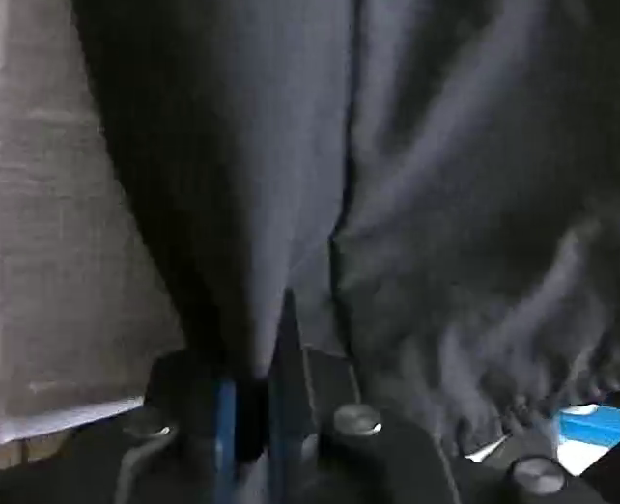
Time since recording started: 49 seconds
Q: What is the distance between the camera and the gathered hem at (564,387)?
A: 159 mm
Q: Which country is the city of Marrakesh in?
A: Morocco
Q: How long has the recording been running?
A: It has been running for 49 seconds.
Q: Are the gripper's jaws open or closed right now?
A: Closed, or nearly so
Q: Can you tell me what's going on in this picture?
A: A black gripper is pinching a piece of dark fabric, with more dark cloth on the right and a greyish-brown woven-looking surface on the left.
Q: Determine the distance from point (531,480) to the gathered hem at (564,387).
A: 101 mm
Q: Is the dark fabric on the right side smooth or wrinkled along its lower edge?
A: Wrinkled and bunched up
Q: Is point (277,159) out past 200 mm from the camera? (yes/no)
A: no
